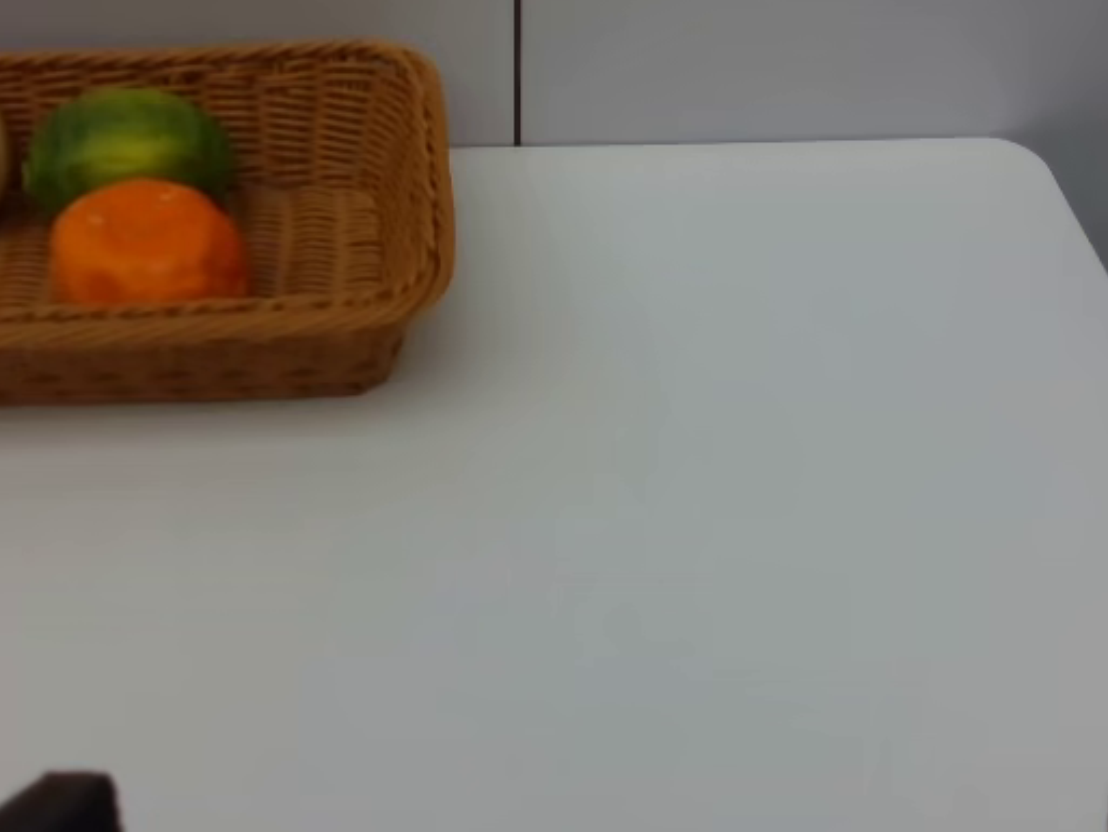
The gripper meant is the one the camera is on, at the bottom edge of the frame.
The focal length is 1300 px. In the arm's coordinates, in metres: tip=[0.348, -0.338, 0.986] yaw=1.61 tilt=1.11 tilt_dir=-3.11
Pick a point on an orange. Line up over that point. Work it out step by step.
Orange: at (139, 240)
Going straight down, the gripper lands: below the picture
Offset right in the picture ≈ -0.165 m
Offset up in the picture ≈ 0.349 m
Picture right, in the arm's axes = (cos(yaw), sin(yaw)) = (cos(1.61), sin(1.61)) = (-0.039, 0.999)
Picture up, in the arm's axes = (-sin(yaw), cos(yaw)) = (-0.999, -0.039)
Move = offset right × picture right + offset up × picture up = -0.165 × (-0.039, 0.999) + 0.349 × (-0.999, -0.039) = (-0.342, -0.178) m
New position = tip + move = (0.348, -0.338) + (-0.342, -0.178) = (0.006, -0.516) m
Distance to move = √((-0.342)² + (-0.178)²) = 0.386 m
Already lined up (within 0.02 m)? 0.386 ≥ 0.02, so no
